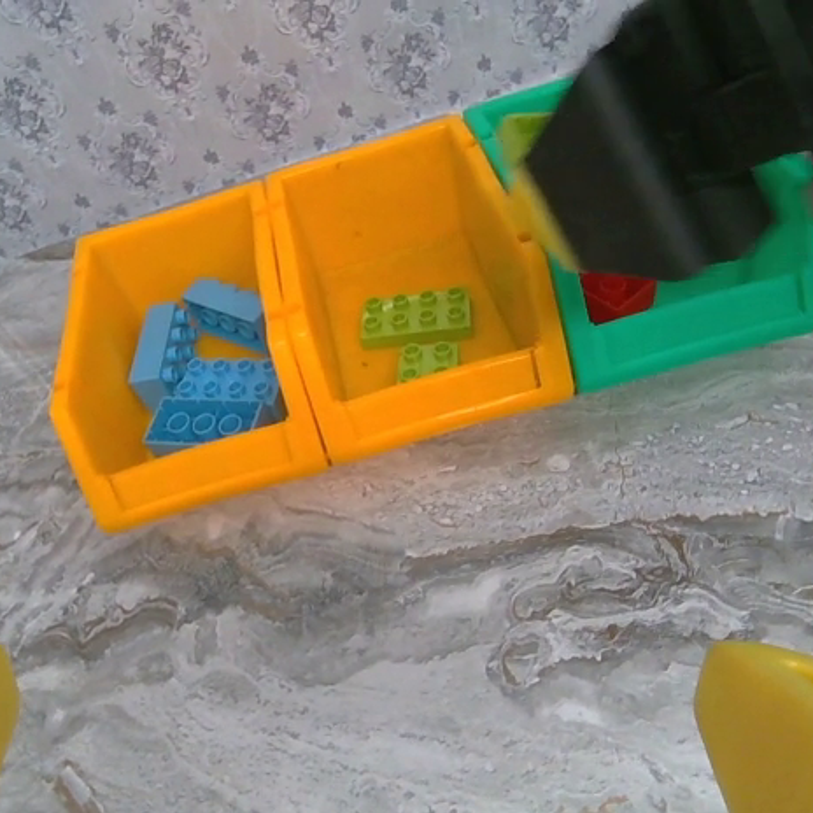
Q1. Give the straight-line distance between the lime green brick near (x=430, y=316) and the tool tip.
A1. Close to 31.8 centimetres.

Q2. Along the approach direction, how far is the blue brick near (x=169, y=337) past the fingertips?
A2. Close to 32.4 centimetres.

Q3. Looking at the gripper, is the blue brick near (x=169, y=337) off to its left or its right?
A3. Left, as far as I can tell.

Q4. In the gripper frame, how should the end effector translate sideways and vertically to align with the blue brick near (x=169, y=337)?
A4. It's 11.0 centimetres left and 6.0 centimetres down.

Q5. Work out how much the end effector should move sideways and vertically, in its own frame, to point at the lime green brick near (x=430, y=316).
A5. It's 4.5 centimetres right and 4.3 centimetres down.

